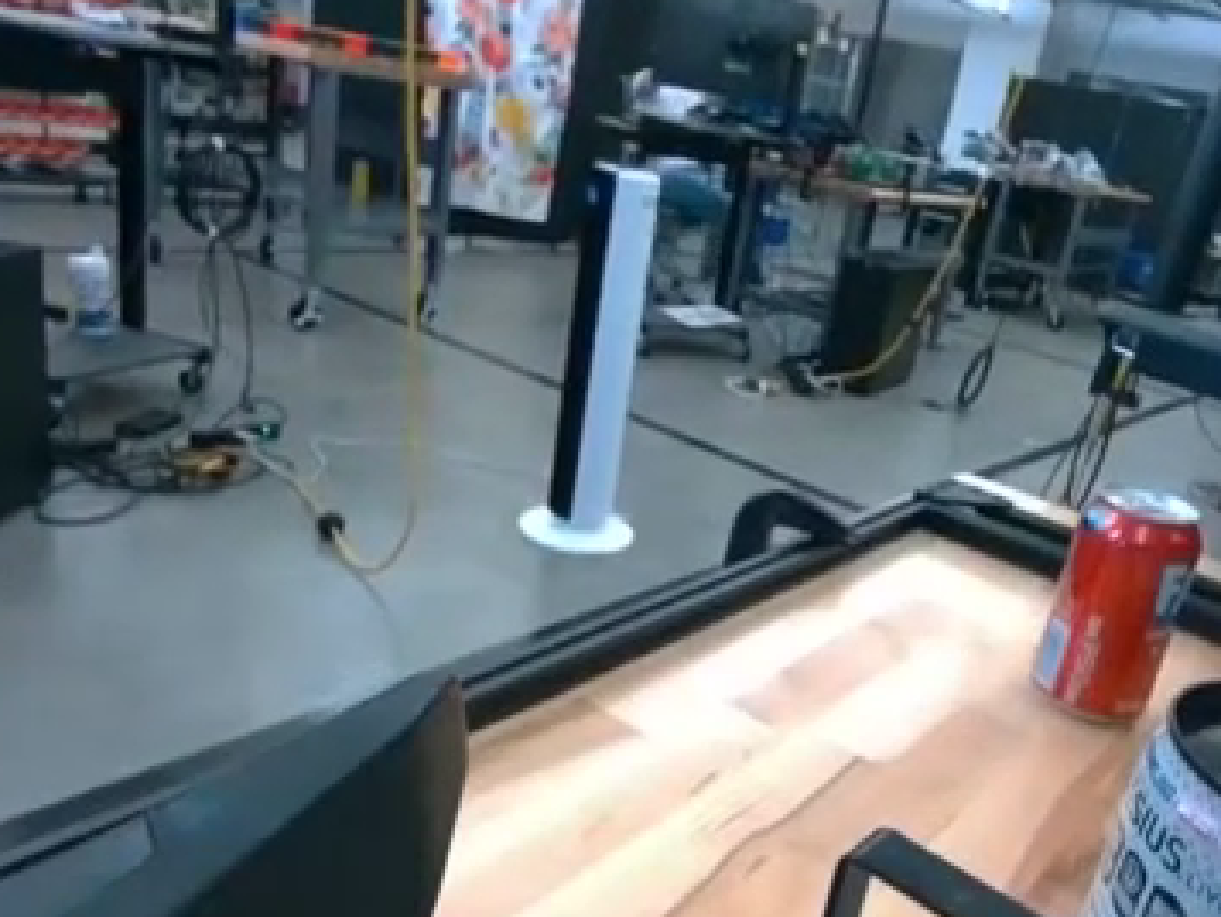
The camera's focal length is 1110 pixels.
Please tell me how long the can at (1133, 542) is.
0.129 m

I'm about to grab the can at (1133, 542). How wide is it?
0.061 m

